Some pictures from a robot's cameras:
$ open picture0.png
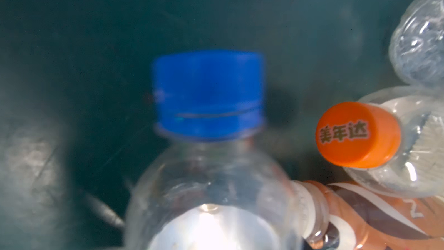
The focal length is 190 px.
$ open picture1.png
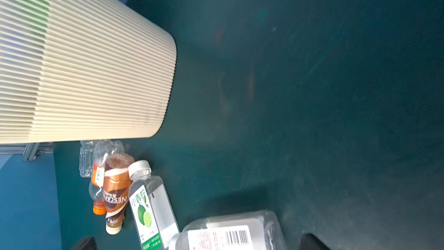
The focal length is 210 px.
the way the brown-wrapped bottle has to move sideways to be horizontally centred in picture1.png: right.
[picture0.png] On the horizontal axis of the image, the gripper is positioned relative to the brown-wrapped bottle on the left.
